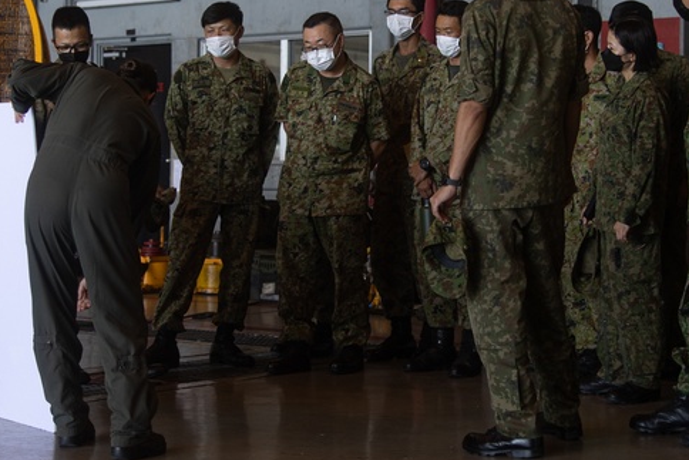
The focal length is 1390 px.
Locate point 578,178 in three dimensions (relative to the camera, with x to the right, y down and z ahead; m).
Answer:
(0.98, -0.21, 5.80)

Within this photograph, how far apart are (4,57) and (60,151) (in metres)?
1.96

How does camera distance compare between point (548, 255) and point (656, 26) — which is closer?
point (548, 255)

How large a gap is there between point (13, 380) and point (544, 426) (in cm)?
179

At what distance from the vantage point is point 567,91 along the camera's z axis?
4081 mm

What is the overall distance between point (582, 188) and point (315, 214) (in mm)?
1136

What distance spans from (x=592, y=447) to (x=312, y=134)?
2247 mm

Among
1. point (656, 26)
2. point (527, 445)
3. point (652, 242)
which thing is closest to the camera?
point (527, 445)

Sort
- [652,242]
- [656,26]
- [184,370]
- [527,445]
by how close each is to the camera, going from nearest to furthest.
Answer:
[527,445]
[652,242]
[184,370]
[656,26]

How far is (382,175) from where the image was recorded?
633 centimetres

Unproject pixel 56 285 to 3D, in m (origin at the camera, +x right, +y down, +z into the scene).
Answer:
(-0.86, 0.16, 4.30)

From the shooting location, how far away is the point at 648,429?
4.37 metres

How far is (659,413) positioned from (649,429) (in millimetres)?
60

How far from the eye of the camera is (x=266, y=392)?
17.7 feet

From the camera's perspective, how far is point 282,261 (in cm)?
613

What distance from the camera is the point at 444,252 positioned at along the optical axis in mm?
4015

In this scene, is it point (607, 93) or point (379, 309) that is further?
point (379, 309)

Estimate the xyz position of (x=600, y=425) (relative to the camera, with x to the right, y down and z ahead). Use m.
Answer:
(0.85, 0.65, 4.60)

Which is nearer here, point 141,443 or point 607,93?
point 141,443

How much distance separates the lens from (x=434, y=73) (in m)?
5.77

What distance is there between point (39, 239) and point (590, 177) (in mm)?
2398

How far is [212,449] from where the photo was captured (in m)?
4.28

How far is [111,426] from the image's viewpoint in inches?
168
